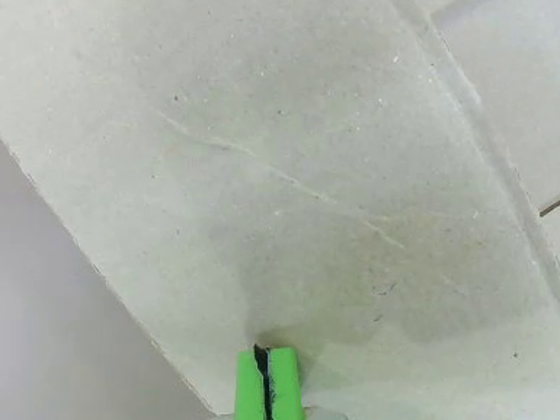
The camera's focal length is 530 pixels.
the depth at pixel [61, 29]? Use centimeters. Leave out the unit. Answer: 11.9
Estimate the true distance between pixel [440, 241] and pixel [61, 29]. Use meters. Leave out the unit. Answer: 0.105
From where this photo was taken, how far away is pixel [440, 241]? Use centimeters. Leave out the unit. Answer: 12.0
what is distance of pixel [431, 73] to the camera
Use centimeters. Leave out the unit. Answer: 10.3
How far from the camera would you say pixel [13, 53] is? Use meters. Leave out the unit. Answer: 0.126
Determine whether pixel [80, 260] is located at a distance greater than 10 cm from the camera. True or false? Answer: true
